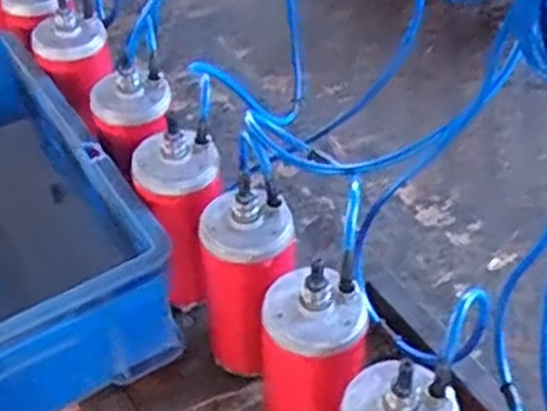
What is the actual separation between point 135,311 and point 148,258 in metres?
0.053

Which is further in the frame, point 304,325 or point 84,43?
point 84,43

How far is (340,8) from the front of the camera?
109.9cm

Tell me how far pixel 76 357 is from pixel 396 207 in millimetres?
396

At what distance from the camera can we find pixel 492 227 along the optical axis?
2.812 ft

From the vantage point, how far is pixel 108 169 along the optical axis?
72.4 centimetres

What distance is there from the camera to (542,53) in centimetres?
48.8

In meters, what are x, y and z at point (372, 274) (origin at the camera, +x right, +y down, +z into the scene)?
(0.100, 0.070, 0.814)

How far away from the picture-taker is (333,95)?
3.227 ft

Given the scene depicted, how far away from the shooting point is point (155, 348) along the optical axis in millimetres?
724

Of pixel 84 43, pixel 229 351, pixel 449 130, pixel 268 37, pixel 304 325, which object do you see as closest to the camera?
pixel 304 325

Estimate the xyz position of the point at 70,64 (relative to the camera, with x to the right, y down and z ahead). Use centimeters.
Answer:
(-21.3, -14.8, 84.1)

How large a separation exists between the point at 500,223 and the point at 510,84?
233 millimetres

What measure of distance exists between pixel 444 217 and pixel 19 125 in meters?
0.490

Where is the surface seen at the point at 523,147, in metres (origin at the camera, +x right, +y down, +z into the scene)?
(0.294, -0.069, 0.947)

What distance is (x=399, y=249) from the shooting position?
0.855 meters

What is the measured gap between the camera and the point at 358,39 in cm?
102.8

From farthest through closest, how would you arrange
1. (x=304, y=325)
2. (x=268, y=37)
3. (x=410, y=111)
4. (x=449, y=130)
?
1. (x=268, y=37)
2. (x=410, y=111)
3. (x=449, y=130)
4. (x=304, y=325)

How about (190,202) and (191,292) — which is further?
(191,292)

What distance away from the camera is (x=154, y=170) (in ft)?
2.288

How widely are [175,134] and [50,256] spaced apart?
507 millimetres

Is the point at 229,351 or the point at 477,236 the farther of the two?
the point at 477,236

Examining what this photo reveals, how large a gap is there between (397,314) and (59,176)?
482mm
